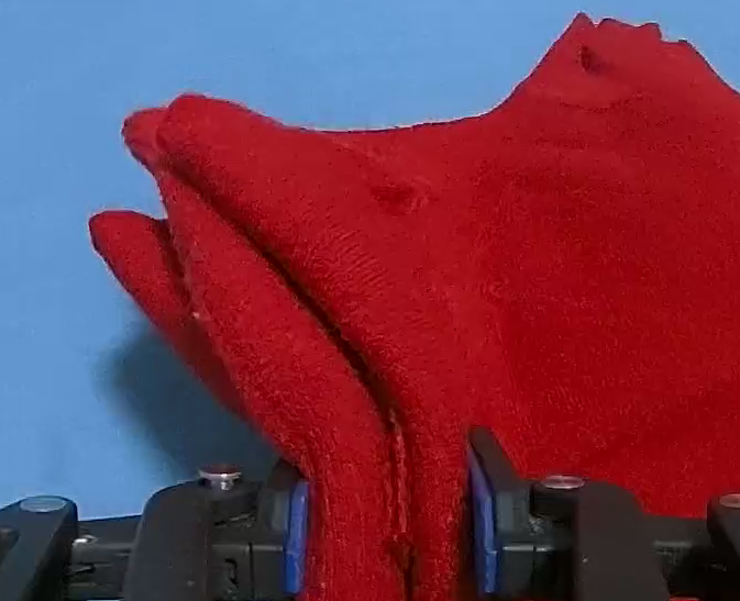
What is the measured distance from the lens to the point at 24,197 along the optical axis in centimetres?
27.8

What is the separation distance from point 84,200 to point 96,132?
39 mm

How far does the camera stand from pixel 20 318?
0.24m

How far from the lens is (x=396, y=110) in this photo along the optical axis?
35.8cm

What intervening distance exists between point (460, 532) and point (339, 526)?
2.0cm

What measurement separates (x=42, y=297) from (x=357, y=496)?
0.16 meters

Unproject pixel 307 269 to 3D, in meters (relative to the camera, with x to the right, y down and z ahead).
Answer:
(-0.011, -0.006, 0.150)

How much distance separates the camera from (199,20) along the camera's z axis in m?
0.38

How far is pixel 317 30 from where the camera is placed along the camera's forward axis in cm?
38.9

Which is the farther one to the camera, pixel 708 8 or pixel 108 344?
pixel 708 8

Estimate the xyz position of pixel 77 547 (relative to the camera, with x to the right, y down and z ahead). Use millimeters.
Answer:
(-37, 32, 97)

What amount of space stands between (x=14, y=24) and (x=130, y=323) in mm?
186

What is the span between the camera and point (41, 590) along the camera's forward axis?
0.08 meters

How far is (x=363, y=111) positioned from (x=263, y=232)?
8.20 inches

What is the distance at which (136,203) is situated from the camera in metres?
0.29

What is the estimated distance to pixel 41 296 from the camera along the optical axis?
25.2 cm

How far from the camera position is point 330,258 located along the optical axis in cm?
15.0

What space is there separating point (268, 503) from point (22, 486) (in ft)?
0.41

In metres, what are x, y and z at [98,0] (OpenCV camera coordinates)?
(-0.135, -0.146, 0.371)
